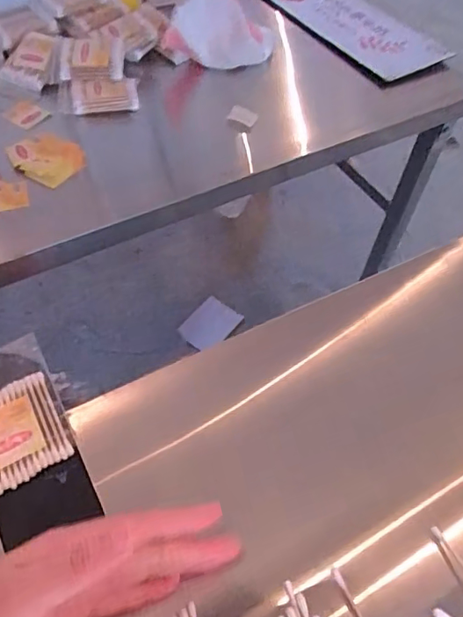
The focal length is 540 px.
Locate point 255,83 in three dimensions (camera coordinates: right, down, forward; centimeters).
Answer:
(3.1, -29.2, 68.3)

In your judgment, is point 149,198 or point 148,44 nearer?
point 149,198

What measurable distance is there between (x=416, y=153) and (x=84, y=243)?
530mm

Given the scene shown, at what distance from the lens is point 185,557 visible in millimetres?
307

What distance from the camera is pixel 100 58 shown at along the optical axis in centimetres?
62.0

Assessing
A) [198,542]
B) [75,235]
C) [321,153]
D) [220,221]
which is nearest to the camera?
[198,542]

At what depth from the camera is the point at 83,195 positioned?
0.542m

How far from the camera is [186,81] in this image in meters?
0.720

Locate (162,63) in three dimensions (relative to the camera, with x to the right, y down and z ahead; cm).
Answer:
(-9.2, -32.9, 71.0)

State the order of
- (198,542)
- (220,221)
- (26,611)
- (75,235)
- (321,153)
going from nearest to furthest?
(26,611)
(198,542)
(75,235)
(321,153)
(220,221)

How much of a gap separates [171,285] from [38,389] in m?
0.773

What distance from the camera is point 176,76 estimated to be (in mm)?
718

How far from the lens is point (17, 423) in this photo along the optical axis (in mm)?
377

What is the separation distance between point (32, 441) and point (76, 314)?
0.671 meters

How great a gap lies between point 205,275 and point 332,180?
1.405 feet

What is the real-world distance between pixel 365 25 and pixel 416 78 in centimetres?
15.8

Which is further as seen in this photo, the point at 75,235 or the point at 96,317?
the point at 96,317

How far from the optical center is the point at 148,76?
71.8 centimetres

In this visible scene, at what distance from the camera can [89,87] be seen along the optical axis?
2.055 ft

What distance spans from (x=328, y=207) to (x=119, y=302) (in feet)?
2.033

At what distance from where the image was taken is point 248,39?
698 mm

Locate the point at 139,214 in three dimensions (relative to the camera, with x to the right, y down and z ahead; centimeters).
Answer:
(-9.2, -9.5, 53.4)

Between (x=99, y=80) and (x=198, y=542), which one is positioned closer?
(x=198, y=542)
